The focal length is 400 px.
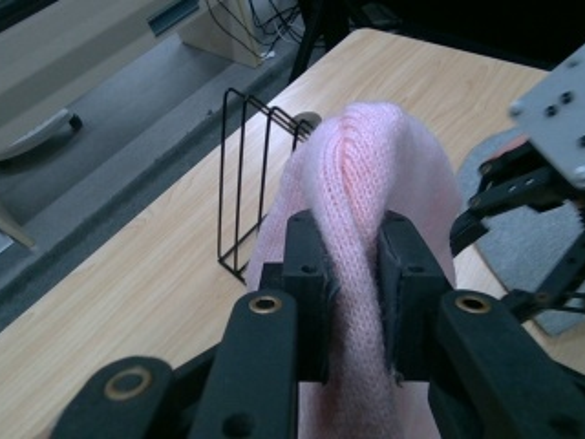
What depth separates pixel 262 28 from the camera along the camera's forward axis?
1.92 m

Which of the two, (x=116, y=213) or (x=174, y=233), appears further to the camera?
(x=116, y=213)

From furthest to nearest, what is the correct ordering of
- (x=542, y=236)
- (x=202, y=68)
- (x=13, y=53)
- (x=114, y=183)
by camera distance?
(x=202, y=68)
(x=114, y=183)
(x=13, y=53)
(x=542, y=236)

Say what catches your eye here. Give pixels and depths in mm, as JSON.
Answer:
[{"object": "hat", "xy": [375, 165], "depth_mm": 98}]

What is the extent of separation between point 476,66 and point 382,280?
1.947ft

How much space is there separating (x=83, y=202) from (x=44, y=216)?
0.15m

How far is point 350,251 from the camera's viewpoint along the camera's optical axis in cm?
9.0

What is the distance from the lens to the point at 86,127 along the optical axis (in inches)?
69.57

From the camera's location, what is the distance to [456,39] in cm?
147.8

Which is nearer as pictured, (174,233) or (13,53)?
(174,233)

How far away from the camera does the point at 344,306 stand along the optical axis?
0.287 feet

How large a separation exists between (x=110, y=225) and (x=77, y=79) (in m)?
0.48

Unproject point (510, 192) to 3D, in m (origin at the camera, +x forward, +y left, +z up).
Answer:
(0.224, -0.126, 0.015)

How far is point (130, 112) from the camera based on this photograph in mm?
1766

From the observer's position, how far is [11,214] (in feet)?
5.02

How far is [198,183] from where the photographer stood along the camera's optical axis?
21.65 inches

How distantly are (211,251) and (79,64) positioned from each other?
1.11m

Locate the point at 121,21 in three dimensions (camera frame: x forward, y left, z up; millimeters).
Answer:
(1302, 555, 646)
